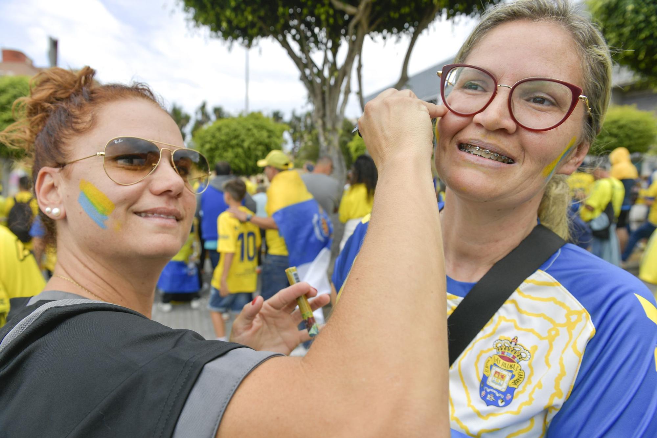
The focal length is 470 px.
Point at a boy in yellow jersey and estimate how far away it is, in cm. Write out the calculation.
Pixel: (234, 259)
Opposite edges: (226, 339), (240, 179)
Apparent size = √((240 - 226)² + (339 - 179)²) = 161 px
Physical size ≈ 135.2 cm
Distance = focal length · physical size / apparent size = 470 · 135.2 / 161 = 394.7 cm
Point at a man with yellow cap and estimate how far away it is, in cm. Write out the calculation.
Pixel: (291, 229)
Opposite edges: (276, 150), (315, 317)
Apparent size = √((315 - 276)² + (317 - 150)²) = 171 px
Physical size ≈ 144.8 cm
Distance = focal length · physical size / apparent size = 470 · 144.8 / 171 = 398.0 cm
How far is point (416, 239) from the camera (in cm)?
77.4
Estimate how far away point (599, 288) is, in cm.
110.6
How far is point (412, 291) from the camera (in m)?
0.741
